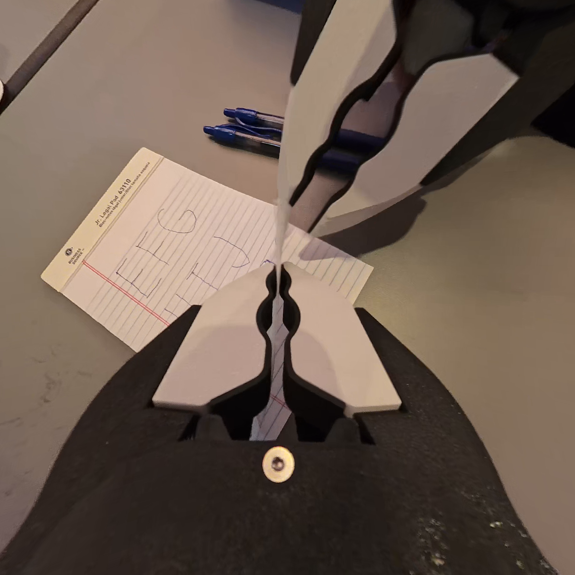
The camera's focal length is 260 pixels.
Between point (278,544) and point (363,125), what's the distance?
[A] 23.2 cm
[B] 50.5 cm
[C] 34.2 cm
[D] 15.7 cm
A
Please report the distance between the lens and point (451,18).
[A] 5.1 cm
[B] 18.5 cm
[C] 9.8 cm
C
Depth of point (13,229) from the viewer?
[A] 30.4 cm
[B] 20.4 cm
B
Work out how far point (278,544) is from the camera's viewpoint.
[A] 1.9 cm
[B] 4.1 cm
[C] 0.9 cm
B
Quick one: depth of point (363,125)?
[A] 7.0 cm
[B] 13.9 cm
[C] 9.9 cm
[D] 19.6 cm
D
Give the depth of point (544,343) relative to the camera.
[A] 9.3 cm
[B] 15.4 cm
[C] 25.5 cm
B
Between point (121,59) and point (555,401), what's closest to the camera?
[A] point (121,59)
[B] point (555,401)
B
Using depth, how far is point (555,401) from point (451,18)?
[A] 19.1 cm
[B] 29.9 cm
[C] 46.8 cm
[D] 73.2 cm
A
